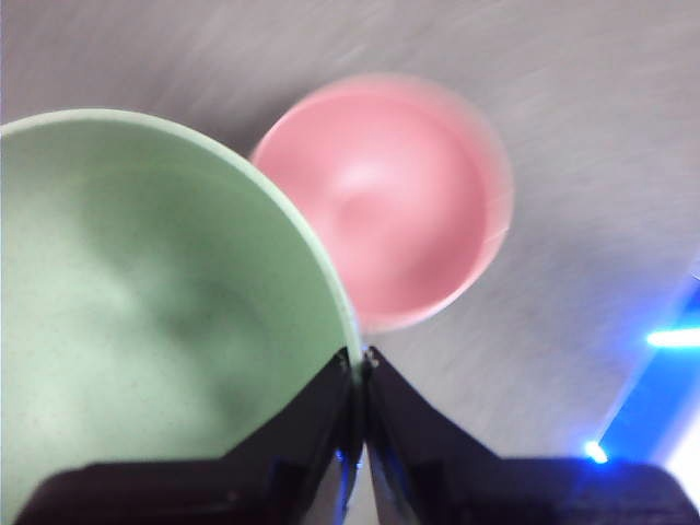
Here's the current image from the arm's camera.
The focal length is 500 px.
The point at (658, 214) sits 35cm from the camera.
Between the point at (655, 418) and the point at (165, 261), the one that comes first in depth is the point at (165, 261).
The distance separating the point at (592, 302) and the point at (655, 418) is roughly 9cm.
By my estimate, the point at (550, 308) is 36cm from the camera.
Compared with the point at (10, 336), the point at (533, 37) is farther from the lens by 22cm.
The depth of the point at (592, 302) is 35cm.
